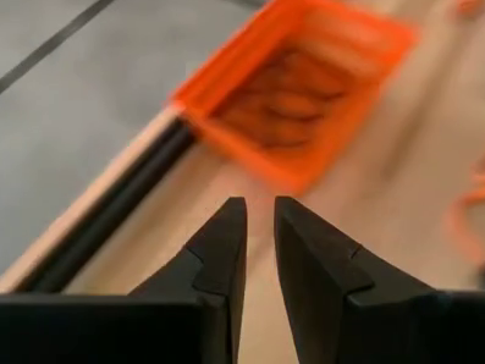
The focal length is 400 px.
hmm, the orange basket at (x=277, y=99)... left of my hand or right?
Right
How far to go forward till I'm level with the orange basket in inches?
8.8 inches
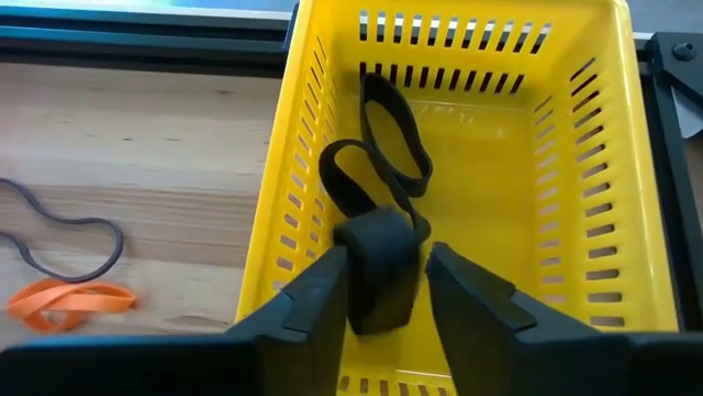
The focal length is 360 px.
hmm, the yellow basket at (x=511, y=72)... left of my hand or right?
Right
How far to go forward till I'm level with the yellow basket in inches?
2.7 inches
